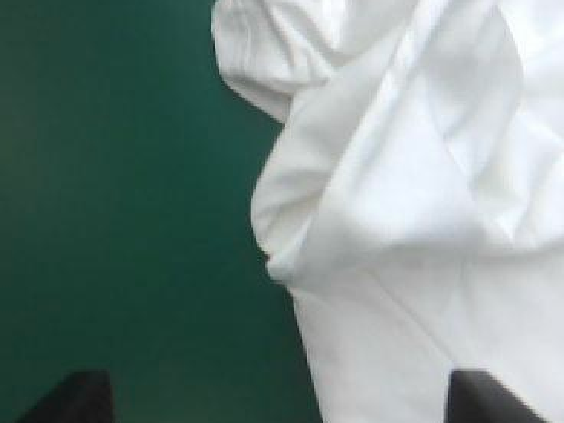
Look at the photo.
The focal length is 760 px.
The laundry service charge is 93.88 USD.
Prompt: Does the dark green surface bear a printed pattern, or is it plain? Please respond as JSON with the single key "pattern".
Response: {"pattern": "plain"}

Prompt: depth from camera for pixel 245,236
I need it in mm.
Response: Seen from the camera, pixel 245,236 lies at a depth of 345 mm.

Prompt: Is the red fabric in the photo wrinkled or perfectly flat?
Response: Wrinkled, but it is white, not red.

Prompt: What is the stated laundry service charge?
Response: The stated laundry service charge is 93.88 USD.

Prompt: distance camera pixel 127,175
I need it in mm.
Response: The range from the camera to pixel 127,175 is 360 mm.

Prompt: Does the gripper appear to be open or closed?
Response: Open.

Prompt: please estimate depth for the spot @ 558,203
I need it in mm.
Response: The distance from the camera to the spot @ 558,203 is 312 mm.

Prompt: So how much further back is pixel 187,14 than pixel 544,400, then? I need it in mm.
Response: Along the viewing axis, pixel 187,14 lies beyond pixel 544,400 by 57 mm.

